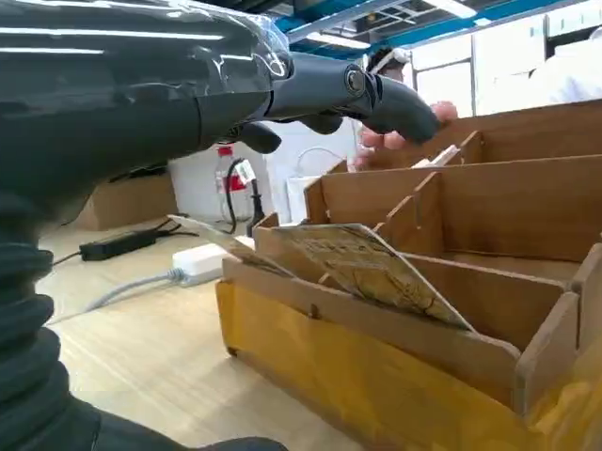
**Where in the image do you see any box, and how far from the camera (in centimetres)?**
(x=537, y=187), 18.4 cm

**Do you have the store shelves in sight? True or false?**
False.

